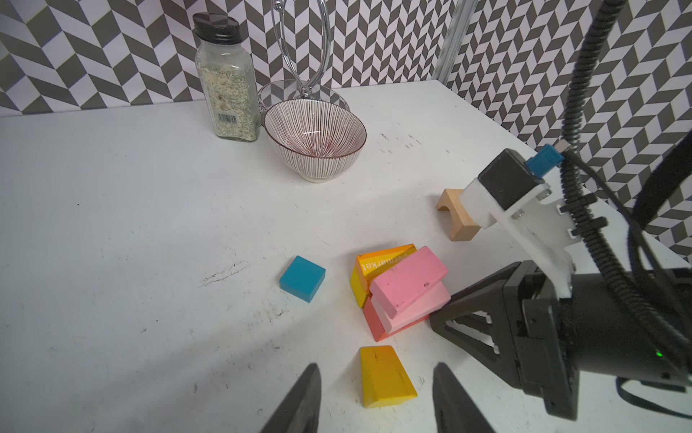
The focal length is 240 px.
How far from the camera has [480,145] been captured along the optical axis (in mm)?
480

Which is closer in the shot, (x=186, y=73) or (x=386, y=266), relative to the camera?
(x=386, y=266)

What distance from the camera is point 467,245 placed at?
306 mm

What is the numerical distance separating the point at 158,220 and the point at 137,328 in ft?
0.331

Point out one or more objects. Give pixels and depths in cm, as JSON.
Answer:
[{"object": "plain wood arch", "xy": [458, 221], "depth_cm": 29.1}, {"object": "yellow wedge", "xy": [385, 375], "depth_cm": 17.3}, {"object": "pink slab", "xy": [409, 279], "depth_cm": 18.7}]

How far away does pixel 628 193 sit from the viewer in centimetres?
47.5

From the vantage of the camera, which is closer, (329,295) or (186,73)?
(329,295)

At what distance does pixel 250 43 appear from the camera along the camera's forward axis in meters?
0.384

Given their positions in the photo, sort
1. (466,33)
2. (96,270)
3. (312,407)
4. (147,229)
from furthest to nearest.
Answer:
(466,33), (147,229), (96,270), (312,407)

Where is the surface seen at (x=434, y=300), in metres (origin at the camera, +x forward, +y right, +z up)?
(0.199, 0.050, -0.048)

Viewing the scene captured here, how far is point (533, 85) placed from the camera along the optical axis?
0.541m

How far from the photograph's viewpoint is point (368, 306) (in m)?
0.211

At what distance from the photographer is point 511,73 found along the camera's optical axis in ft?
1.858

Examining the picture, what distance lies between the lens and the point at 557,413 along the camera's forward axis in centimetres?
14.2

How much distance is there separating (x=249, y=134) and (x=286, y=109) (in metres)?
0.064

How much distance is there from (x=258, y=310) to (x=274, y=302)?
0.013m

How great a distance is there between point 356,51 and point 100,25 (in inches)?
14.96

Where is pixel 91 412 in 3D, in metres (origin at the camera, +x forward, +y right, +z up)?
(0.150, -0.177, -0.100)
